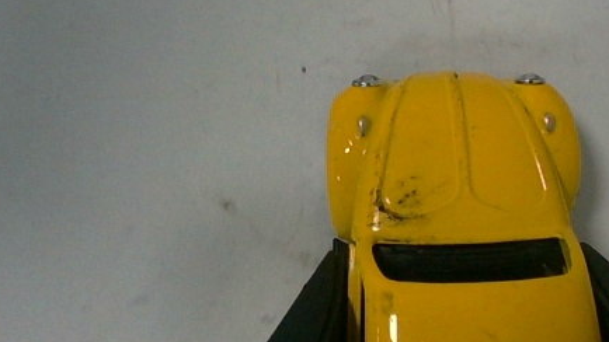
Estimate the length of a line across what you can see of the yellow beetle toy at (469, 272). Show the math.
Real size ≈ 3.6 cm
Edges: (348, 278), (585, 267)
Size in the image = √((585 − 348)² + (278 − 267)²) = 237 px
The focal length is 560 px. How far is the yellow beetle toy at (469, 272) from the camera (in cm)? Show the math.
Distance = focal length × real size / size in the image = 560 × 3.6 / 237 = 8.5 cm
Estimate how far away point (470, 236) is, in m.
0.089
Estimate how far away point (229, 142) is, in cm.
12.4
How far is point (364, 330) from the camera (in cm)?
8.3
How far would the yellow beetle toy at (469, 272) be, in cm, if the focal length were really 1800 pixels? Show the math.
Distance = focal length × real size / size in the image = 1800 × 3.6 / 237 = 27.3 cm
